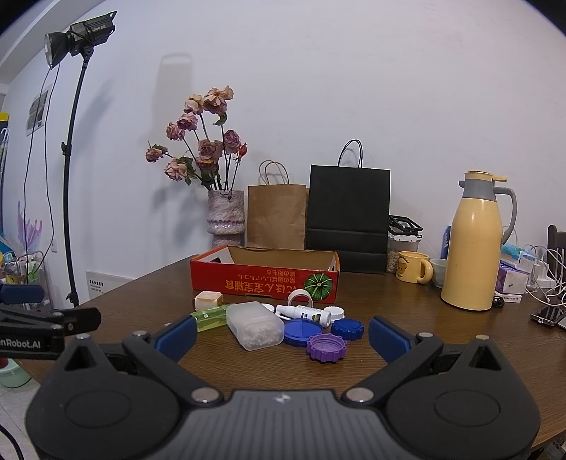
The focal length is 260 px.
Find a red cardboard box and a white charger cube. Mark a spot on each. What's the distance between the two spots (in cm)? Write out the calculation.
Red cardboard box: pixel (264, 280), depth ≈ 54.7 cm
White charger cube: pixel (208, 299), depth ≈ 45.2 cm
Difference in the image plane ≈ 9.7 cm
Depth difference = 54.7 − 45.2 = 9.5 cm
Distance = √(difference in the image plane² + depth difference²) = √(9.7² + 9.5²) = 13.6 cm
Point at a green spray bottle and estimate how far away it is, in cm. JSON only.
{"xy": [209, 317], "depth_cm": 39.3}
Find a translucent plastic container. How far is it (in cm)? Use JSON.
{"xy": [254, 326], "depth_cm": 34.9}
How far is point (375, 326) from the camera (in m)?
0.127
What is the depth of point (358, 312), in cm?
49.4
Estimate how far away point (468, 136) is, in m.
0.741
